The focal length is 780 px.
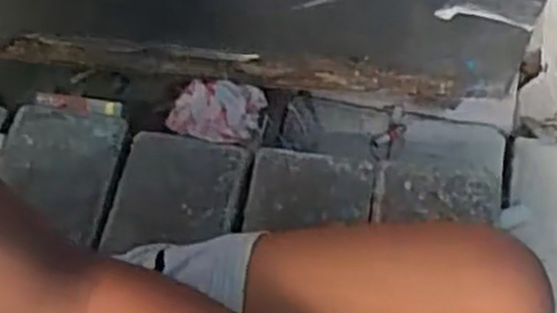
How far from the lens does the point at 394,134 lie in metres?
0.770

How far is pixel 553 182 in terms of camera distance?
2.373 feet

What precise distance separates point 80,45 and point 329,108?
251 mm

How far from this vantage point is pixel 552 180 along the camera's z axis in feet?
2.379

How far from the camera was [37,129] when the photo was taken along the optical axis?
0.733m

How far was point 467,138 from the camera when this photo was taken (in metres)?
0.761

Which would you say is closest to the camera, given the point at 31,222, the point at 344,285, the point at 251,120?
the point at 31,222

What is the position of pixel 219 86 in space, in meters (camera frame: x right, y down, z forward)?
(-0.055, -0.065, 0.722)

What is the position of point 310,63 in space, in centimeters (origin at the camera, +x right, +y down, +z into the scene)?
(2.9, -8.2, 68.8)

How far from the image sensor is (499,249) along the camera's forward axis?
0.496 m

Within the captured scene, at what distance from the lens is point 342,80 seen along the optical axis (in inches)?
27.80

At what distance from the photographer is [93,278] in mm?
416

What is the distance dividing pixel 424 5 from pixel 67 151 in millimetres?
346

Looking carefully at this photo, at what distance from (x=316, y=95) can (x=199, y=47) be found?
16.3cm

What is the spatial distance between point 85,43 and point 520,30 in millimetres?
381

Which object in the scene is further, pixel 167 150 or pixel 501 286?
pixel 167 150

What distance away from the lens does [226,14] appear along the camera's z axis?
0.654m

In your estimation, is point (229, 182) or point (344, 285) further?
point (229, 182)

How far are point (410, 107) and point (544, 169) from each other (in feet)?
0.474

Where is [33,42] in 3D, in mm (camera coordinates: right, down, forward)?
(-225, -105, 713)

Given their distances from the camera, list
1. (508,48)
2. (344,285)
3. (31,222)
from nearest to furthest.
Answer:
1. (31,222)
2. (344,285)
3. (508,48)

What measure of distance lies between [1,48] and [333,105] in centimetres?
32.7
